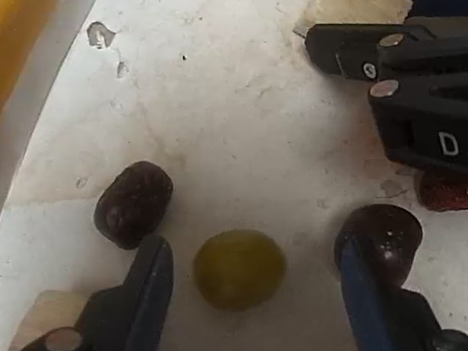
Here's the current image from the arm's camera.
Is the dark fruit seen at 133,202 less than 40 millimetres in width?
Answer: Yes
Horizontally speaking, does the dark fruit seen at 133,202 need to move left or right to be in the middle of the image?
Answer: right
